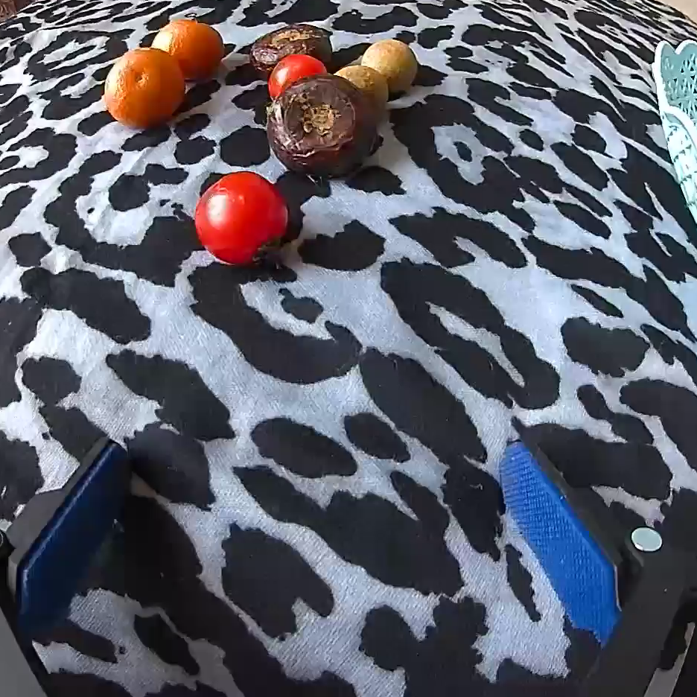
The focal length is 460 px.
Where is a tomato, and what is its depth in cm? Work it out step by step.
Pixel: (241, 217)
Edge pixels: (202, 244), (279, 190)
Span in pixels = √((279 − 202)² + (244 − 190)²) = 94 px
Real span ≈ 2.9 cm
Distance from the camera = focal length × real span / span in pixels = 460 × 2.9 / 94 = 14.2 cm
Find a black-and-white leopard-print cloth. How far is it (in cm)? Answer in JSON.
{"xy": [316, 350], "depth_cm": 12.6}
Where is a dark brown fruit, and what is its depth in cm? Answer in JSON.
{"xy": [321, 126], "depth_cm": 15.5}
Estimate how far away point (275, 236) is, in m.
0.137
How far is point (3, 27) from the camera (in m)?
0.305
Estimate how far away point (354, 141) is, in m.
0.155
